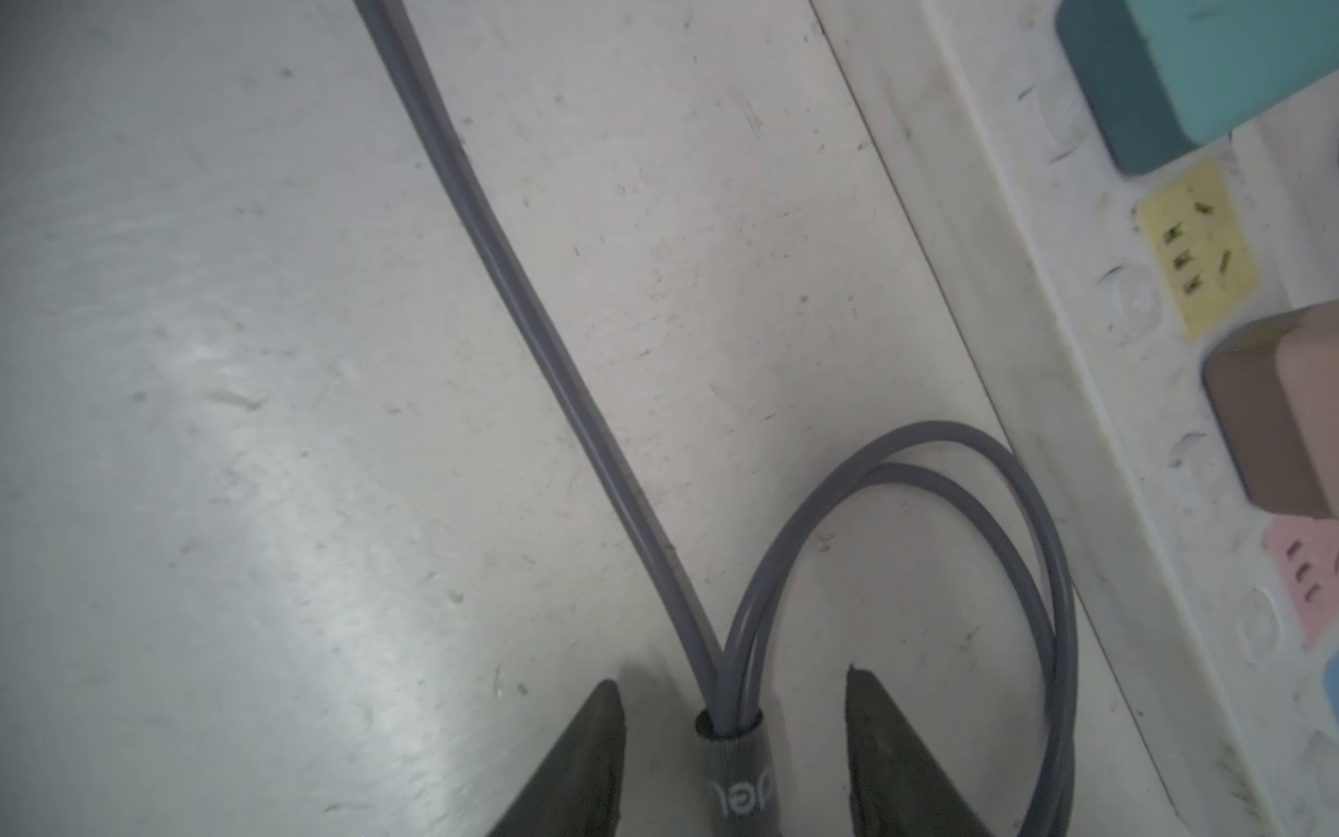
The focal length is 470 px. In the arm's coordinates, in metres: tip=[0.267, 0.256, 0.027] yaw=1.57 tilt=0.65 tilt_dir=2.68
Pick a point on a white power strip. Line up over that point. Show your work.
White power strip: at (1020, 204)
Where the gripper would land: (720, 701)
Offset right in the picture ~ 0.061 m
Offset up in the picture ~ 0.100 m
Picture right, in the arm's axes = (cos(yaw), sin(yaw)) = (cos(1.57), sin(1.57)) = (0.001, 1.000)
Picture up, in the arm's axes = (-sin(yaw), cos(yaw)) = (-1.000, 0.001)
Move = offset right * picture right + offset up * picture up = 0.061 * (0.001, 1.000) + 0.100 * (-1.000, 0.001) = (-0.100, 0.061) m
Target = tip + move = (0.267, 0.256) + (-0.100, 0.061) = (0.167, 0.317) m
Length of the move = sqrt((-0.100)**2 + 0.061**2) = 0.117 m
Lined up already (within 0.02 m)? 0.117 >= 0.02, so no
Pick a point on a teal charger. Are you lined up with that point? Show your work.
Teal charger: at (1178, 65)
Where the gripper would land: (720, 701)
Offset right in the picture ~ 0.080 m
Offset up in the picture ~ 0.121 m
Picture right, in the arm's axes = (cos(yaw), sin(yaw)) = (cos(1.57), sin(1.57)) = (0.001, 1.000)
Picture up, in the arm's axes = (-sin(yaw), cos(yaw)) = (-1.000, 0.001)
Move = offset right * picture right + offset up * picture up = 0.080 * (0.001, 1.000) + 0.121 * (-1.000, 0.001) = (-0.121, 0.080) m
Target = tip + move = (0.267, 0.256) + (-0.121, 0.080) = (0.146, 0.336) m
Length of the move = sqrt((-0.121)**2 + 0.080**2) = 0.145 m
Lined up (within 0.02 m)? 0.145 >= 0.02, so no
